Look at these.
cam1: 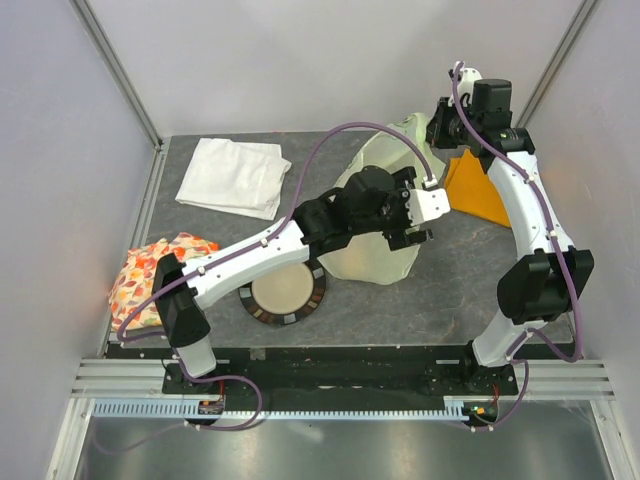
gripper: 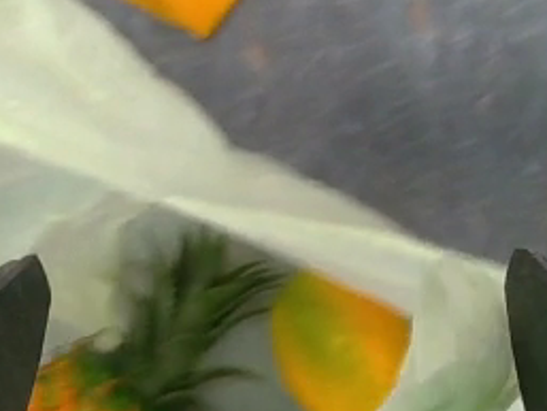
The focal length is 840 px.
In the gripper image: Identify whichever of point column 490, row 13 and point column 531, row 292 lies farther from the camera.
point column 490, row 13
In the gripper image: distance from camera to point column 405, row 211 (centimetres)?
44
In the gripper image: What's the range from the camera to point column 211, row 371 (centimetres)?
46
